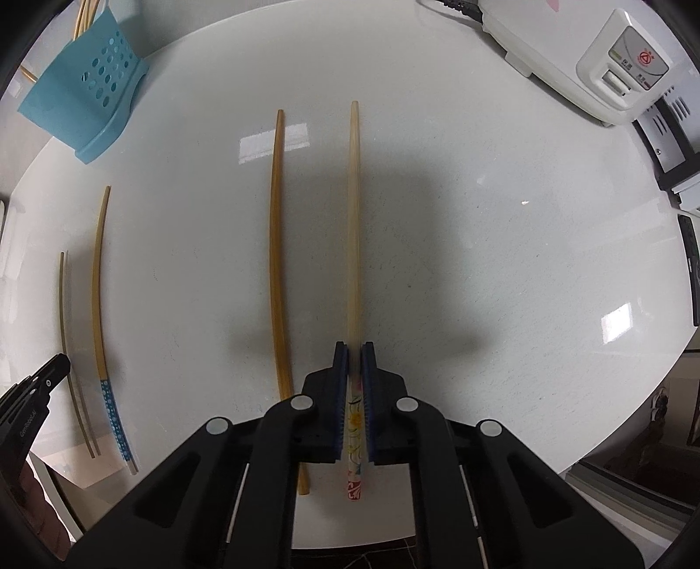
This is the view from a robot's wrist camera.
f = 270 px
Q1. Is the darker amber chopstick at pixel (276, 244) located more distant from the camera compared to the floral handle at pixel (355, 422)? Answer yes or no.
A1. yes

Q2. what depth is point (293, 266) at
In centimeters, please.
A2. 14.0 centimeters

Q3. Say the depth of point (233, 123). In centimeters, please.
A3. 15.5 centimeters

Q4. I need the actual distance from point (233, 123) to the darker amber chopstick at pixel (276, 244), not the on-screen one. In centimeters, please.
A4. 10.8 centimeters

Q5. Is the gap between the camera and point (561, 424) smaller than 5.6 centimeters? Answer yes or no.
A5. no

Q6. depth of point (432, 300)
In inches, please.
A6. 5.4 inches

